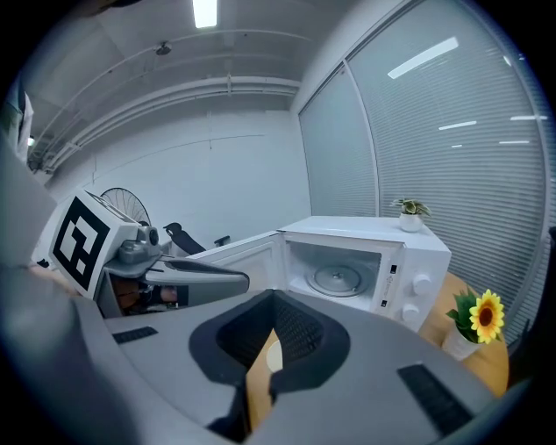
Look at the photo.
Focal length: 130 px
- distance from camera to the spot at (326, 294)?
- About 0.379 m.
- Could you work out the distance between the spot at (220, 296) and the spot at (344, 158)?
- About 1.447 m.
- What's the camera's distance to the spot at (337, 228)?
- About 0.363 m.
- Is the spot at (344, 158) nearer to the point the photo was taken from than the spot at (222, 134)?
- Yes.
